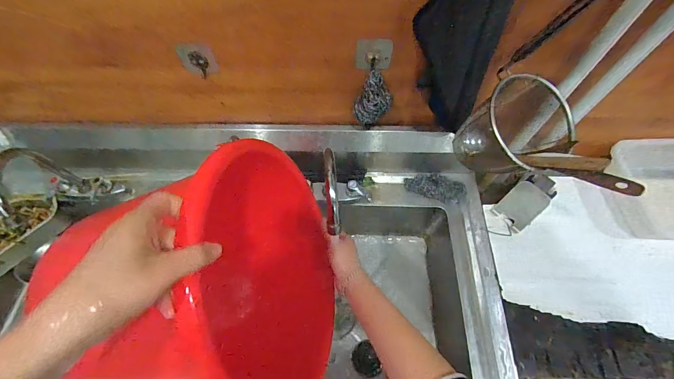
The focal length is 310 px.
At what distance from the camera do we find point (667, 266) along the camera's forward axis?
0.592 m

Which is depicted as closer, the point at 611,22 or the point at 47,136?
the point at 611,22

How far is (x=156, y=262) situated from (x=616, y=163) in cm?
82.4

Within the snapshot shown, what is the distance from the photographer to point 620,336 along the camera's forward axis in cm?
54.4

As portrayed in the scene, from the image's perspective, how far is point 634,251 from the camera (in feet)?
1.992

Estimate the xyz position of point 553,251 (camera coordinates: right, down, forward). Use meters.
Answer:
(0.423, 0.122, 0.613)

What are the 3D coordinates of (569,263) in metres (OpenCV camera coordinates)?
(0.450, 0.143, 0.606)

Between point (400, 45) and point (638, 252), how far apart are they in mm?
608

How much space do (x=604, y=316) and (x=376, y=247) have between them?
45.9cm

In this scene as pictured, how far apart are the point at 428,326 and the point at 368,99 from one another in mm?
527

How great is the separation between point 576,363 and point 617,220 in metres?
0.307

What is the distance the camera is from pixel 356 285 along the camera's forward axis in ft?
1.534

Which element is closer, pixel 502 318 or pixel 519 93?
pixel 519 93

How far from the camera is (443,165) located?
89.1 cm

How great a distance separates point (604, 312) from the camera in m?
0.558

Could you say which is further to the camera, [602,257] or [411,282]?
[411,282]

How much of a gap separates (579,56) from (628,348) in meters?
0.494

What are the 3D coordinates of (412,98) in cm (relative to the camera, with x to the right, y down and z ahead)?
(13.6, -16.4, 56.5)

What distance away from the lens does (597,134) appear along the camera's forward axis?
648 mm

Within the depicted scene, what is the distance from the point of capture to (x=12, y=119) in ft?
2.096

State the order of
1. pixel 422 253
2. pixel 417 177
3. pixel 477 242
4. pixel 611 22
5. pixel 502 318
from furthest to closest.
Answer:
pixel 422 253 > pixel 417 177 > pixel 477 242 > pixel 502 318 > pixel 611 22

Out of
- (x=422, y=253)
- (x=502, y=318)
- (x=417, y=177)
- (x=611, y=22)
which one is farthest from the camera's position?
(x=422, y=253)

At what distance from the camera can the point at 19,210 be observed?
0.693m
